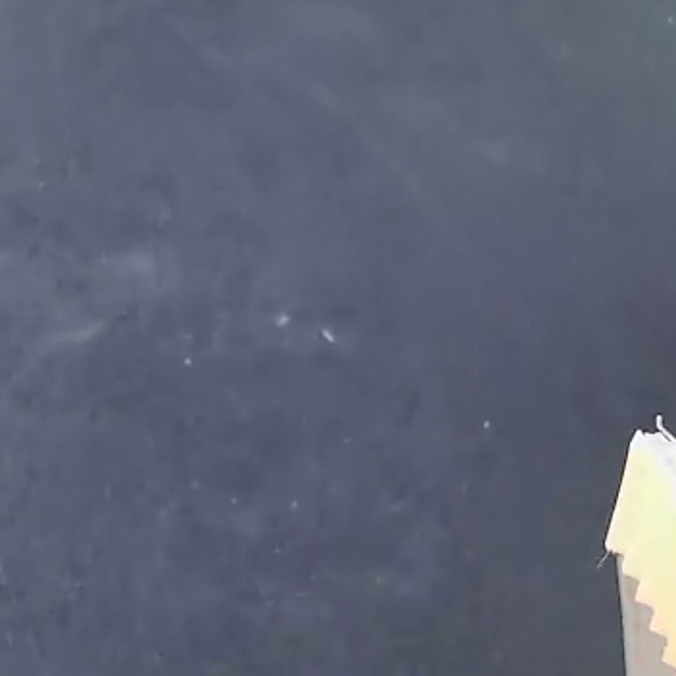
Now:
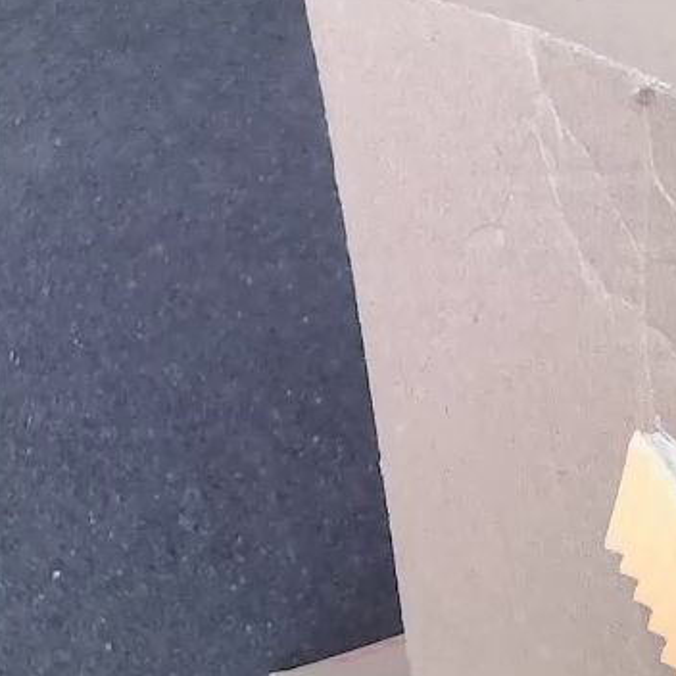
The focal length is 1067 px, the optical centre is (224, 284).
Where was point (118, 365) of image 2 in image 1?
[539, 297]
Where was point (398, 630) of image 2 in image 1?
out of view
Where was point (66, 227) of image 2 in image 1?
[512, 205]
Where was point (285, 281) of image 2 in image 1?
[642, 271]
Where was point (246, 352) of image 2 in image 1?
[617, 308]
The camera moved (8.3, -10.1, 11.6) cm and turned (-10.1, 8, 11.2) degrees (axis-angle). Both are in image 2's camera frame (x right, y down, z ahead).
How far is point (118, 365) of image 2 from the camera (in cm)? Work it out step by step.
Same point in image 1: (539, 297)
Lens distortion: too large to triangulate
Estimated depth ~ 27.0 cm
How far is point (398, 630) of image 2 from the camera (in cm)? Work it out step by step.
Same point in image 1: out of view, so can't triangulate
Estimated depth ~ 26.3 cm
